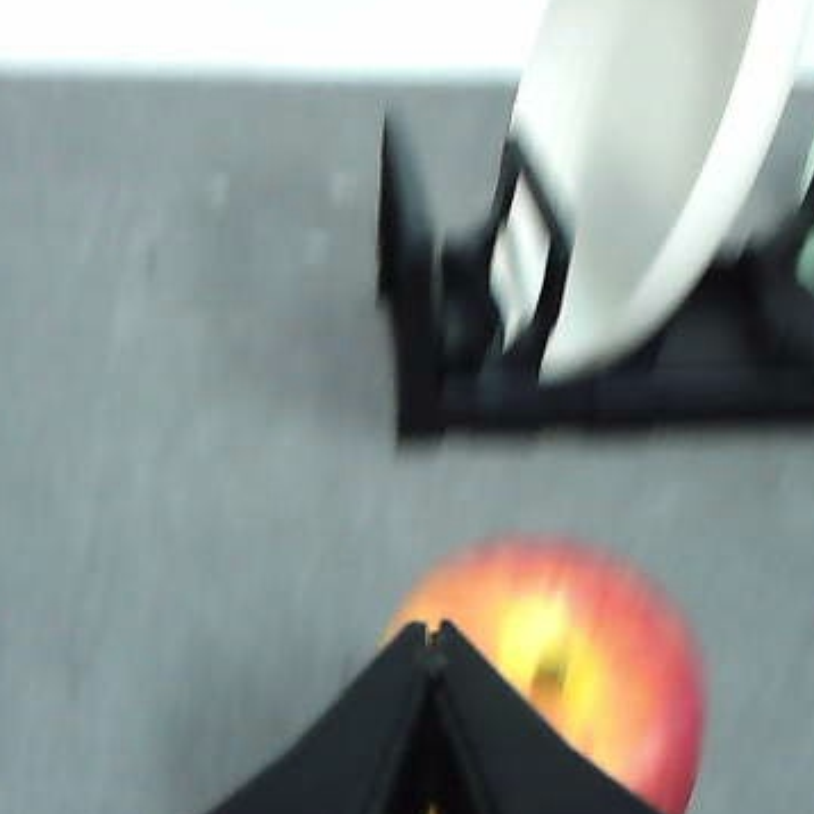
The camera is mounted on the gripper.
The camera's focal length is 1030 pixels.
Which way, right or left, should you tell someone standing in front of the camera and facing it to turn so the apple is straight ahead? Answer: left
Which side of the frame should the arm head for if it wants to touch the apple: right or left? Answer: right
